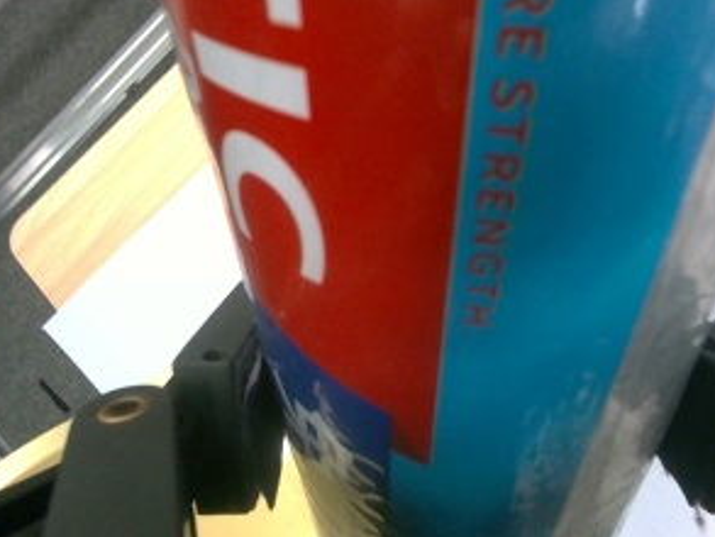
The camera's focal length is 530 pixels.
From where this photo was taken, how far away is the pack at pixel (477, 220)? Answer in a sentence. Relative to the camera, the pack at pixel (477, 220) sits at a depth of 1.7 in.
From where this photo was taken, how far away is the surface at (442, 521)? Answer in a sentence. Relative to the camera, the surface at (442, 521) sits at a depth of 2.7 in.
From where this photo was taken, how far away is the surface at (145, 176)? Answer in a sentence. Relative to the camera, the surface at (145, 176) sits at a depth of 18.4 in.
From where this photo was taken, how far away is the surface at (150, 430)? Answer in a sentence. Relative to the camera, the surface at (150, 430) sits at a depth of 2.6 in.
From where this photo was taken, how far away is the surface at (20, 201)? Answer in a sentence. Relative to the camera, the surface at (20, 201) sits at a depth of 52.0 in.
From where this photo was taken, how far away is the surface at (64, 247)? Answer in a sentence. Relative to the camera, the surface at (64, 247) sits at a depth of 19.0 in.
